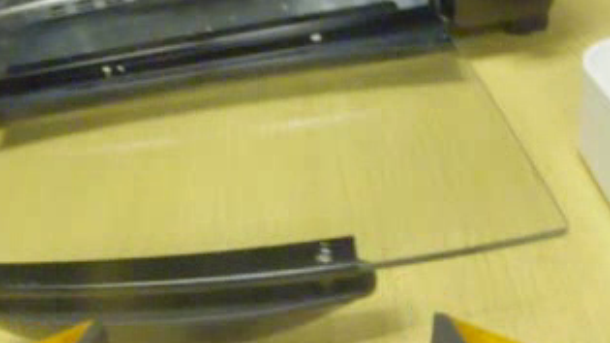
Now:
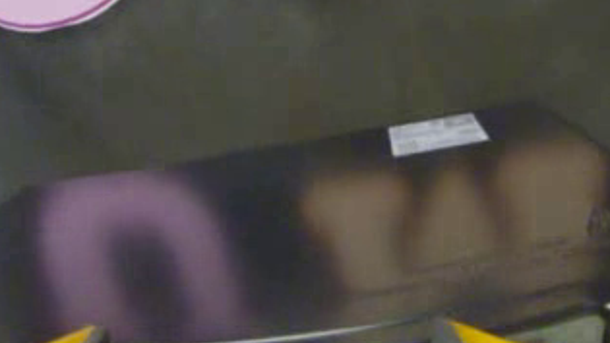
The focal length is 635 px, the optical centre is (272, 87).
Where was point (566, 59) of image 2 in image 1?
out of view
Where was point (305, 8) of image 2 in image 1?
out of view
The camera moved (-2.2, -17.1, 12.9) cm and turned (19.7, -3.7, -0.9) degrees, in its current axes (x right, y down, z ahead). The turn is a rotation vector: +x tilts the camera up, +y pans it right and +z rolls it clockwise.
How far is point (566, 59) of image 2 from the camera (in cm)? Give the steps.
Same point in image 1: out of view, so can't triangulate
Depth by eye ≈ 61.2 cm
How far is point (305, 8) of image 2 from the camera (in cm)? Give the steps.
Same point in image 1: out of view, so can't triangulate
Depth by eye ≈ 63.6 cm
